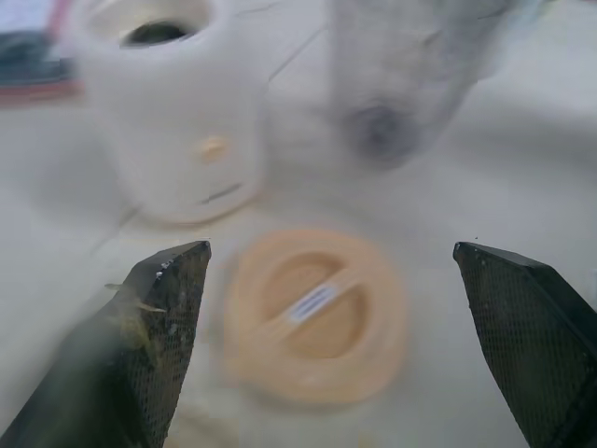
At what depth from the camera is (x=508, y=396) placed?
0.07 metres

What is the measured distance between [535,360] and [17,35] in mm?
540

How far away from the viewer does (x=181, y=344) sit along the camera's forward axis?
74mm

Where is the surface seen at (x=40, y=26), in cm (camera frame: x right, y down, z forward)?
(-29.2, -22.4, 40.7)

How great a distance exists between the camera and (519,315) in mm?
72

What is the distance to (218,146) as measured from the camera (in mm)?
265

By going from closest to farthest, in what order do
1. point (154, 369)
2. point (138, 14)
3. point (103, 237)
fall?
point (154, 369), point (138, 14), point (103, 237)

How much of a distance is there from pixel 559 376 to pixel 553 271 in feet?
0.07

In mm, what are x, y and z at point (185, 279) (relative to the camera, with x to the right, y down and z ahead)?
(-25, 12, 79)

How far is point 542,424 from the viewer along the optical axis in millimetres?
64

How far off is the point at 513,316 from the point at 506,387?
0.050 feet

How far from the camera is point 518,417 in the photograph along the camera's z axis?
0.233ft

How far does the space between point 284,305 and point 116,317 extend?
20.6 cm

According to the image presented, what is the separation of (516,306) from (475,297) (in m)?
0.02

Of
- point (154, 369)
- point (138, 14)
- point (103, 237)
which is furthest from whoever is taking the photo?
point (103, 237)

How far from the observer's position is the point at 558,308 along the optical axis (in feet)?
0.20

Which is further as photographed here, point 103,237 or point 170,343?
point 103,237

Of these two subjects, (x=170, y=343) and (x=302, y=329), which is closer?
(x=170, y=343)

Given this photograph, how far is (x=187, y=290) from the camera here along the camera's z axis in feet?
0.27

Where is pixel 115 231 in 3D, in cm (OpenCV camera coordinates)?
(-15.9, 0.6, 31.5)

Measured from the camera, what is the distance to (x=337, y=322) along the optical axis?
0.845 ft

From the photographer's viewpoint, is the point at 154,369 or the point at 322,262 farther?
the point at 322,262
